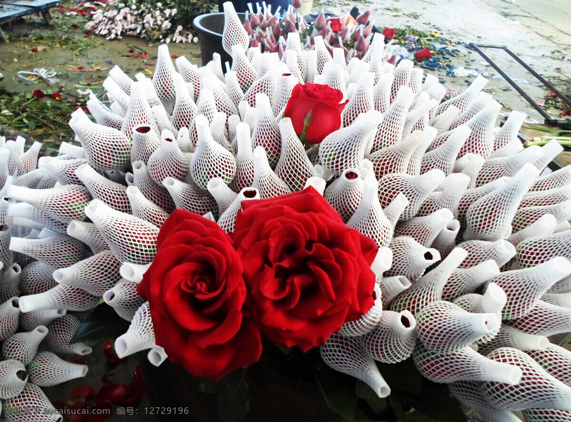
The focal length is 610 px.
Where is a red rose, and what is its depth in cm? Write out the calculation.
Pixel: (200, 298)
Edge pixels: (176, 210), (220, 377)
Size in pixels = √((220 − 176)² + (377 − 210)²) = 173 px
Actual size ≈ 10.2 cm
Distance = focal length × actual size ÷ size in pixels = 610 × 10.2 ÷ 173 = 36.0 cm
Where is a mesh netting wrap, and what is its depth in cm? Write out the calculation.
Pixel: (462, 367)
Edge pixels: (413, 359), (520, 374)
Size in pixels = √((520 − 413)² + (374 − 359)²) = 108 px
Actual size ≈ 7.7 cm
Distance = focal length × actual size ÷ size in pixels = 610 × 7.7 ÷ 108 = 43.5 cm
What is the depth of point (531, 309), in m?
0.45
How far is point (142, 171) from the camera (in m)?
0.52
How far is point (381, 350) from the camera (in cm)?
44.3
